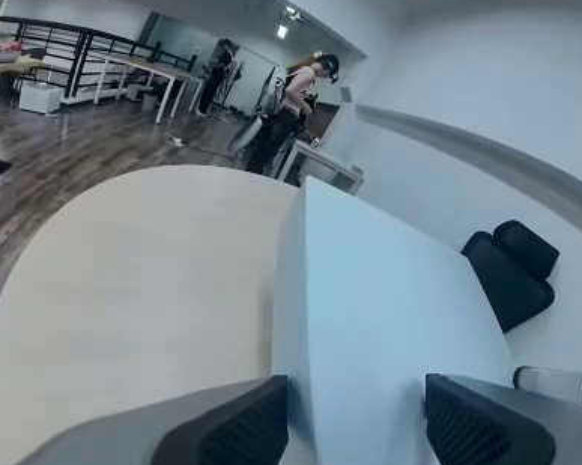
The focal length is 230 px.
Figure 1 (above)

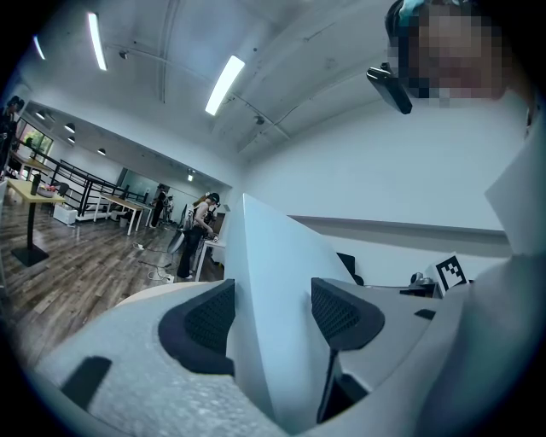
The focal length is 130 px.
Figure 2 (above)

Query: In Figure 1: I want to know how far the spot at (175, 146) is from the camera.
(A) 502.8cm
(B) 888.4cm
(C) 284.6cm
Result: C
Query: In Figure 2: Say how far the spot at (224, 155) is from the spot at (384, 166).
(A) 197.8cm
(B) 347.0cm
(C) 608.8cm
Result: B
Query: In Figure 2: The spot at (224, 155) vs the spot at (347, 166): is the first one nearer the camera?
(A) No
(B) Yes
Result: A
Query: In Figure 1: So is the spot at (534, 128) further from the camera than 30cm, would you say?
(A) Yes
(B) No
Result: A
